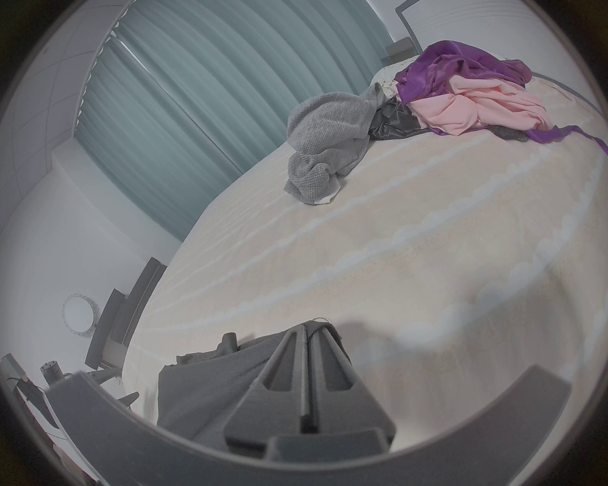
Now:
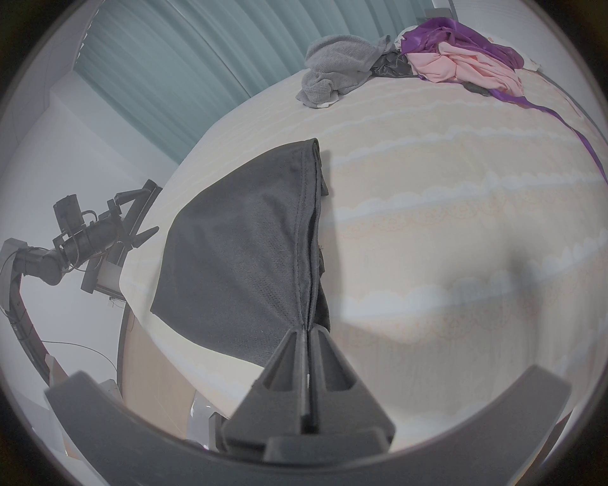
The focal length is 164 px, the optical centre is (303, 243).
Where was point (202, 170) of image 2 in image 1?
[191, 278]
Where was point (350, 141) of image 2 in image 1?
[391, 302]
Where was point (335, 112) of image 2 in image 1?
[344, 216]
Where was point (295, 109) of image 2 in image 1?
[286, 204]
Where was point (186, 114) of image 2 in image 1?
[183, 193]
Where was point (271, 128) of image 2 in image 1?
[260, 236]
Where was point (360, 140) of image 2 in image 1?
[409, 298]
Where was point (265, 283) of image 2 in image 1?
out of view
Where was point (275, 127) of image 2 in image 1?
[265, 236]
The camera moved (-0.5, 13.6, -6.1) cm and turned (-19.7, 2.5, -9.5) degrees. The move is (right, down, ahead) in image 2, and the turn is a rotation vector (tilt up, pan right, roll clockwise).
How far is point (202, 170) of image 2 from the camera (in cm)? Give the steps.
Match in image 1: (191, 278)
Lens distortion: too large to triangulate
Depth ≈ 43.7 cm
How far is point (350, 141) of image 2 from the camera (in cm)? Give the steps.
Match in image 1: (391, 302)
Lens distortion: too large to triangulate
Depth ≈ 17.7 cm
